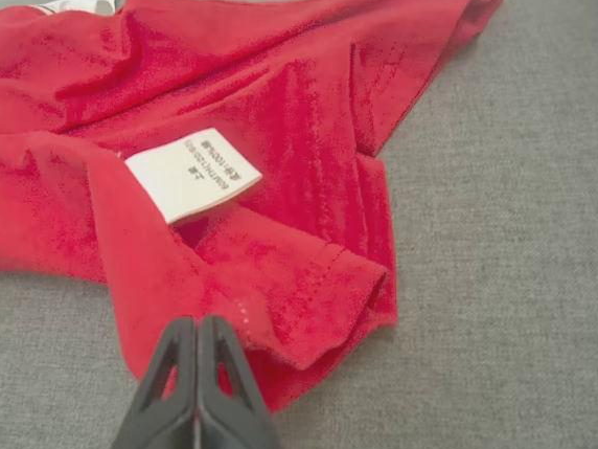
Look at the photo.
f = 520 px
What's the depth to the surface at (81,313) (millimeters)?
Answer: 176 mm
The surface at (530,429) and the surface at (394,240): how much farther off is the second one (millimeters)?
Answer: 41 mm
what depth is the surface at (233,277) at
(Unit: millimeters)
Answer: 142 mm
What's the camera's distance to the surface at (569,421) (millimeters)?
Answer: 137 mm
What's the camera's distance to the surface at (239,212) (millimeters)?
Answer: 158 mm
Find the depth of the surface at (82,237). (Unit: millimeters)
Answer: 178 mm
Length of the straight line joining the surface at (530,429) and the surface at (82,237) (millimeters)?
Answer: 154 mm
